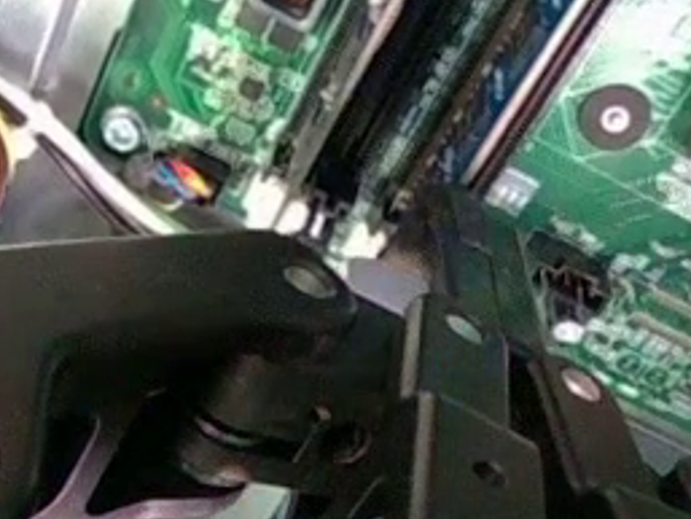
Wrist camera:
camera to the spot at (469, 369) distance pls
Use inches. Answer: Looks like 4.6 inches.
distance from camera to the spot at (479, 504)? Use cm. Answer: Depth: 8.9 centimeters.
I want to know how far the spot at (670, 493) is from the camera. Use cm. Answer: Roughly 11.9 centimeters.
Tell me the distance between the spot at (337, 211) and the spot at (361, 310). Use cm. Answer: My estimate is 5.5 centimeters.
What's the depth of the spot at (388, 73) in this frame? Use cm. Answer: Somewhere near 17.7 centimeters.
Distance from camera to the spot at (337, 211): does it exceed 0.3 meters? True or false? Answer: False
